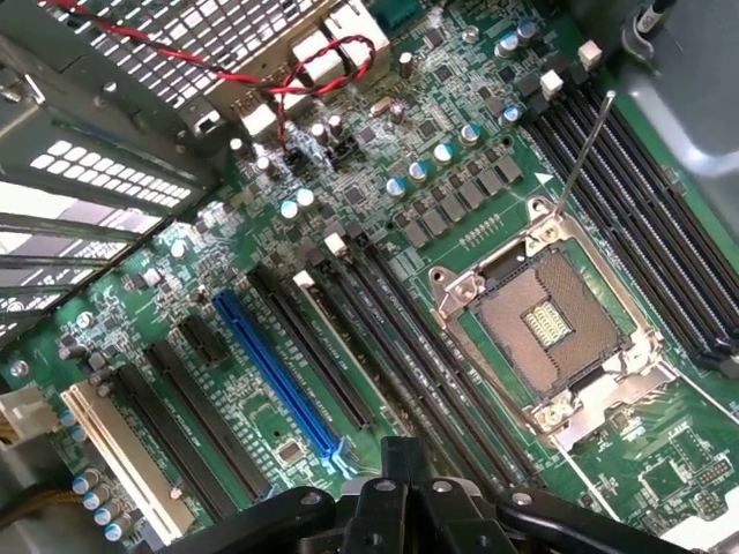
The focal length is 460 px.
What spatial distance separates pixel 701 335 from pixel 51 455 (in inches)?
12.47

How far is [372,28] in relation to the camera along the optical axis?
183 mm

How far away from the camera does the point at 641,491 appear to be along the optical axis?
21.2cm

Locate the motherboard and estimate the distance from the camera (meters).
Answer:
[381, 173], 0.214 meters

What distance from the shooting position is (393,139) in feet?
0.701

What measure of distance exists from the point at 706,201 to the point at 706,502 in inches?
5.52

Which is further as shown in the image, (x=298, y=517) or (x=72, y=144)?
(x=72, y=144)

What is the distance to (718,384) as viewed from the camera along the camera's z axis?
20.9cm

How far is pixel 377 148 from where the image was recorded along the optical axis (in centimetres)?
21.4

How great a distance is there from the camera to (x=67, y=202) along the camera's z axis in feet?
0.504

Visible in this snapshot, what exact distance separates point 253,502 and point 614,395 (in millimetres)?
173

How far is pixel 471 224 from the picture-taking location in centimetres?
21.2

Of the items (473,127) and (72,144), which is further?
(473,127)

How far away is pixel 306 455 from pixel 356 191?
0.129 metres

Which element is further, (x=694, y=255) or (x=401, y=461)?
(x=694, y=255)

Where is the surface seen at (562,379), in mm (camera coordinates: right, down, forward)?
(90, 45, 210)

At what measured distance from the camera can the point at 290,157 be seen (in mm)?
197

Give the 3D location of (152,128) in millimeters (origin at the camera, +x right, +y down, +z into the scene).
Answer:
(-84, -60, 176)
